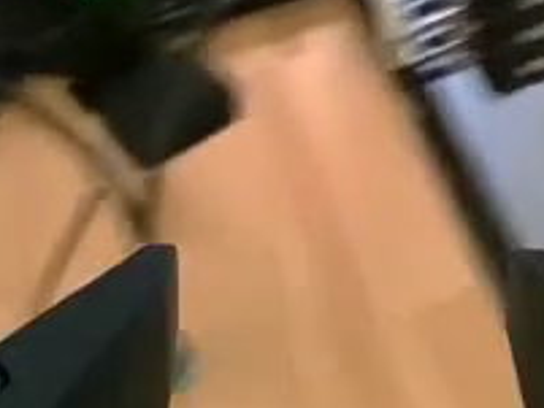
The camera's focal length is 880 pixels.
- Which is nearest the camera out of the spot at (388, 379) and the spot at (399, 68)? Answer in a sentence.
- Of the spot at (388, 379) and the spot at (399, 68), nearest the camera position is the spot at (388, 379).
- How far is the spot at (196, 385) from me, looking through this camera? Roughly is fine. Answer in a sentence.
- The image puts the spot at (196, 385) at a depth of 53 cm.
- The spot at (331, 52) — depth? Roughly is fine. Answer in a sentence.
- Measured from the camera, the spot at (331, 52) is 67 cm away.
